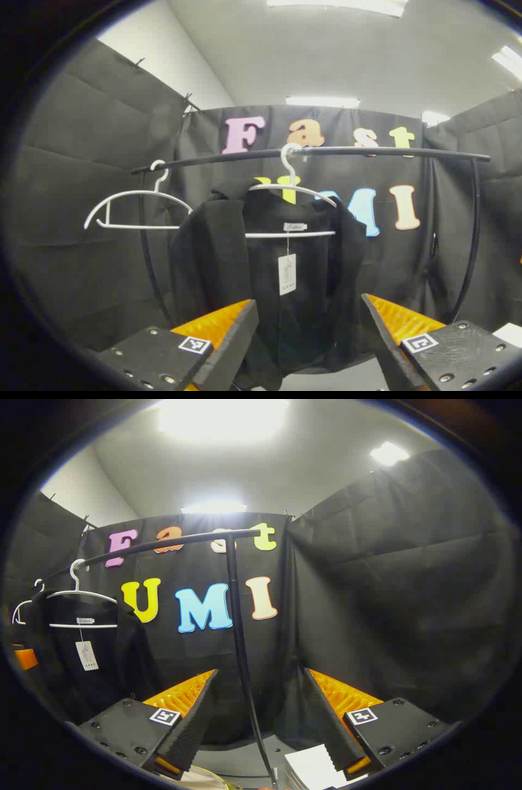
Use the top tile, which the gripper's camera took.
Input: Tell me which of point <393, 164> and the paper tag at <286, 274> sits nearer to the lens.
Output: The paper tag at <286, 274>
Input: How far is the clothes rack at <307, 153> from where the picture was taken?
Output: 0.40 meters
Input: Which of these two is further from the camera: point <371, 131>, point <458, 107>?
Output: Point <458, 107>
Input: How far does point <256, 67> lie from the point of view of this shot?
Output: 2.58 meters
